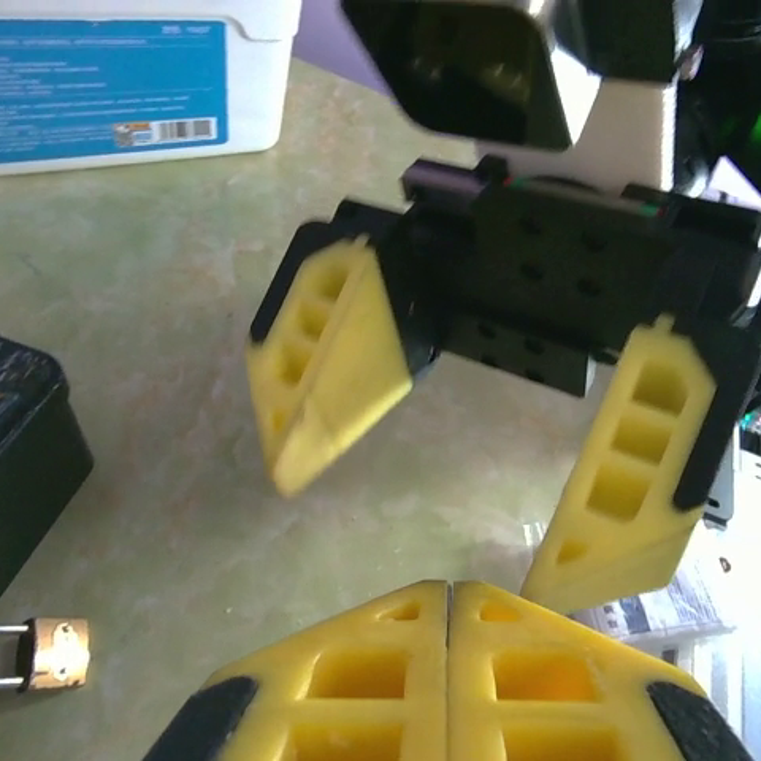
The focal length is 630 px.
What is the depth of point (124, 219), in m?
0.454
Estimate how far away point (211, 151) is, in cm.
50.4
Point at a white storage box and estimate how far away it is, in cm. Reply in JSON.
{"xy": [48, 86], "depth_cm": 40.6}
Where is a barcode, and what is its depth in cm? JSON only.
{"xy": [184, 127], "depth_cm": 47.3}
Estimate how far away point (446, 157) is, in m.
0.595
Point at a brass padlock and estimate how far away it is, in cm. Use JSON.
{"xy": [51, 657], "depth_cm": 26.7}
